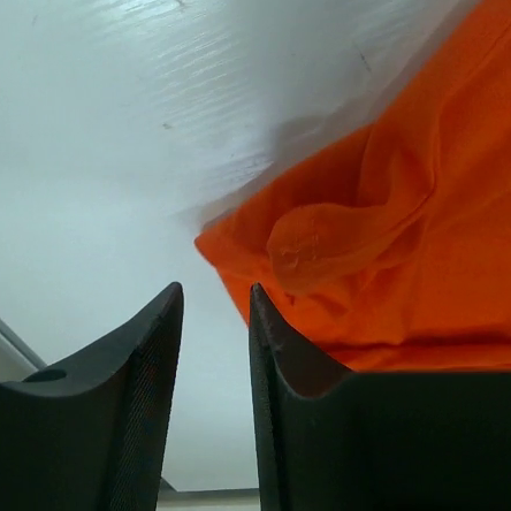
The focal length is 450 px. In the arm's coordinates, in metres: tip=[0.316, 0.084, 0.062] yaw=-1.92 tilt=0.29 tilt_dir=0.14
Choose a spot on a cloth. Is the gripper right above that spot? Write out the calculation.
Cloth: at (432, 243)
Where the gripper would land: (230, 225)
Error right in the image ~ 0.080 m
Error up in the image ~ -0.005 m
Image right, in the arm's axes = (cos(yaw), sin(yaw)) = (cos(-1.92), sin(-1.92)) = (-0.342, -0.940)
Image up, in the arm's axes = (-sin(yaw), cos(yaw)) = (0.940, -0.342)
Move = error right * image right + error up * image up = 0.080 * (-0.342, -0.940) + (-0.005) * (0.940, -0.342) = (-0.032, -0.073) m
New position = tip + move = (0.316, 0.084) + (-0.032, -0.073) = (0.284, 0.011) m
Length of the move = sqrt((-0.032)**2 + (-0.073)**2) = 0.080 m
Lined up (within 0.02 m)? 0.080 >= 0.02, so no
